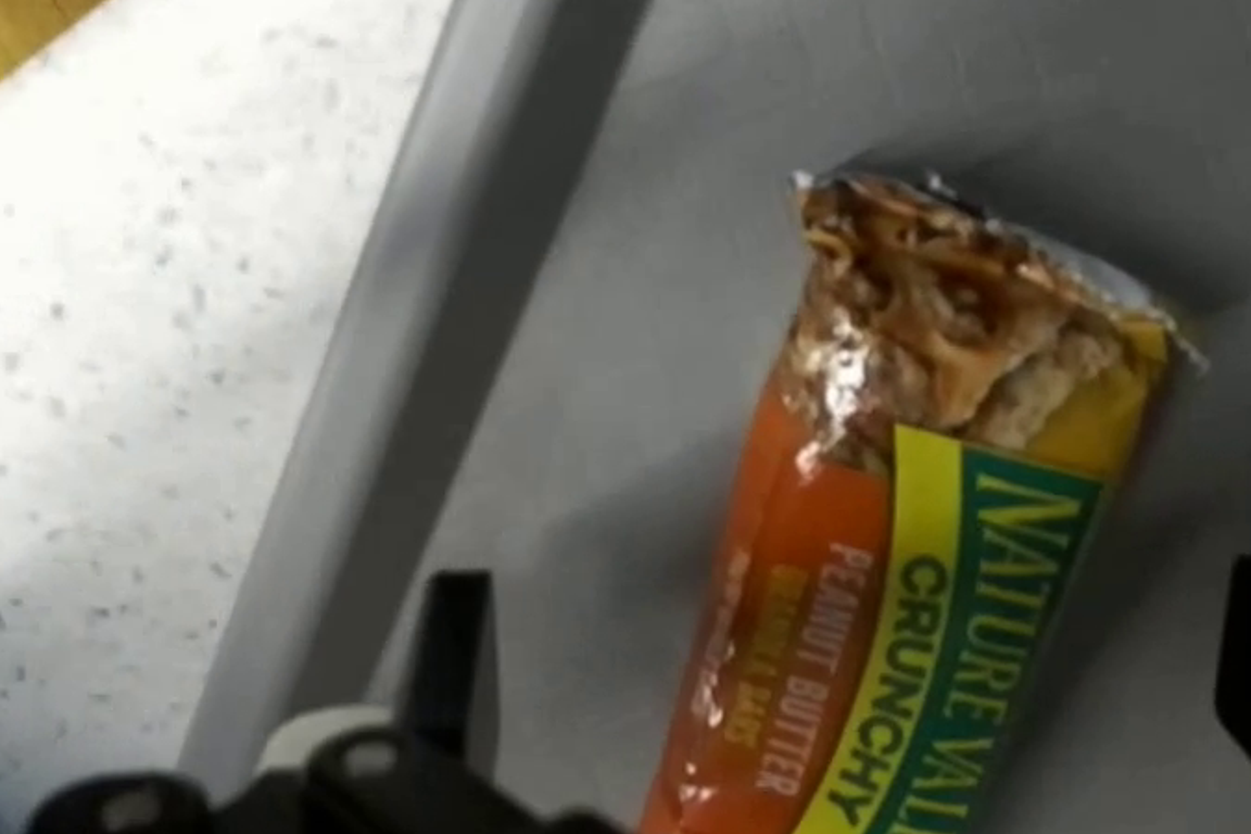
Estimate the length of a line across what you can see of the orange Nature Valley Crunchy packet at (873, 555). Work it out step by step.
Actual size ≈ 4.1 cm
Opposite edges: (726, 519), (1059, 601)
Apparent size = sqrt((1059 - 726)^2 + (601 - 519)^2) = 343 px
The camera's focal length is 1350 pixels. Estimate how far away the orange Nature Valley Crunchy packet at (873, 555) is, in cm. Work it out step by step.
Depth = focal length * actual size / apparent size = 1350 * 4.1 / 343 = 16.1 cm
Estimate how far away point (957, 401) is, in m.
0.156
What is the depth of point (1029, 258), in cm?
15.4
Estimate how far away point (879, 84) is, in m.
0.170
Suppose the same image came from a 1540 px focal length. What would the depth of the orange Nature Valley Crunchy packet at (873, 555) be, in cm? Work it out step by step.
Depth = focal length * actual size / apparent size = 1540 * 4.1 / 343 = 18.4 cm
